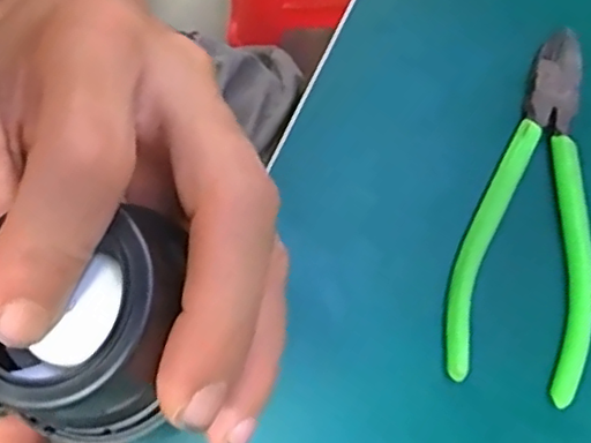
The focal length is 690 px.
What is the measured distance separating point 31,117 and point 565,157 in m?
0.216

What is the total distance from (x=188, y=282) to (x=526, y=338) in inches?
7.09

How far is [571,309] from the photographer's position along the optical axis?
0.285 m

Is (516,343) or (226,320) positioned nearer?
(226,320)

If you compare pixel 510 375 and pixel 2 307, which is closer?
pixel 2 307

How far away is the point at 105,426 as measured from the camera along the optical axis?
6.29 inches

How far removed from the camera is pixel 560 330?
0.285 m

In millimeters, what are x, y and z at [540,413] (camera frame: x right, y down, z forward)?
(95, 75, 279)

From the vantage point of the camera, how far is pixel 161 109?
6.46 inches

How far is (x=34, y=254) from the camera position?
5.50 inches

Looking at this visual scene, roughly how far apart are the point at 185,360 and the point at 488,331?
0.564 feet

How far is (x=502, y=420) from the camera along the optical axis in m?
0.278

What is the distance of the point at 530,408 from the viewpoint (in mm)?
279

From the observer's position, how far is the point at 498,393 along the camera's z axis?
0.279m

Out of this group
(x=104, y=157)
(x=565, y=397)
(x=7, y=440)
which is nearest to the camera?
(x=104, y=157)

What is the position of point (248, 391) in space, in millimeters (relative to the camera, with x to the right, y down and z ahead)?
(-12, 43, 175)

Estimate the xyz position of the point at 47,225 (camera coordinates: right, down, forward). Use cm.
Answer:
(-5.1, 0.1, 13.8)

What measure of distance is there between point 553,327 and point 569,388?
0.024 meters

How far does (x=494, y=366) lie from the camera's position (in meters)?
0.282

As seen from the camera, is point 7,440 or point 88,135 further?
point 7,440

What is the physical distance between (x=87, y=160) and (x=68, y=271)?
0.084ft

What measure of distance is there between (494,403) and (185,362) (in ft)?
0.561

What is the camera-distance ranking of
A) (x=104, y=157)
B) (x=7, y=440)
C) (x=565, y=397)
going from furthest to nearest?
1. (x=565, y=397)
2. (x=7, y=440)
3. (x=104, y=157)
